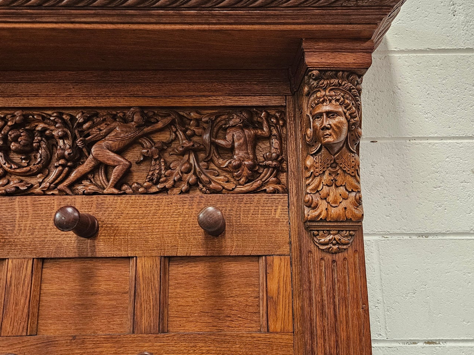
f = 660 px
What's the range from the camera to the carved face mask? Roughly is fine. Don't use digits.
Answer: One hundred fifteen centimetres
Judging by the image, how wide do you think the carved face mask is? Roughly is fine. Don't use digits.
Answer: Six centimetres
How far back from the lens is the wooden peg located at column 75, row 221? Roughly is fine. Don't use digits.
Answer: One hundred eleven centimetres
